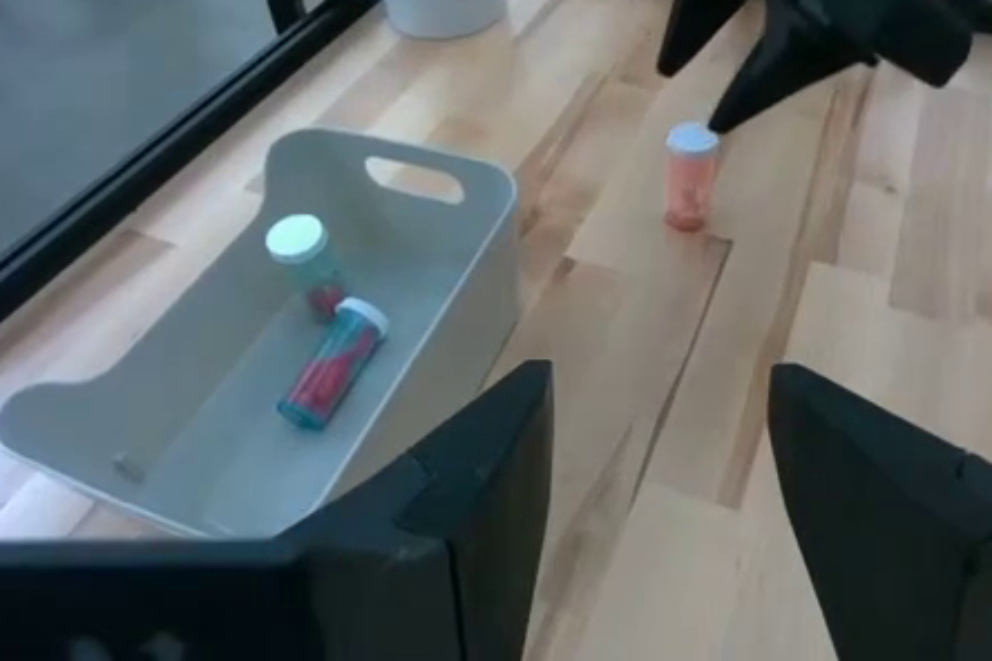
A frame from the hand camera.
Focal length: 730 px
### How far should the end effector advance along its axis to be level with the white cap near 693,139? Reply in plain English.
Measured along the approach axis, the fingertips are short of the white cap near 693,139 by 284mm.

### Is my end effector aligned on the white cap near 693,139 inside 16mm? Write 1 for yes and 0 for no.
0

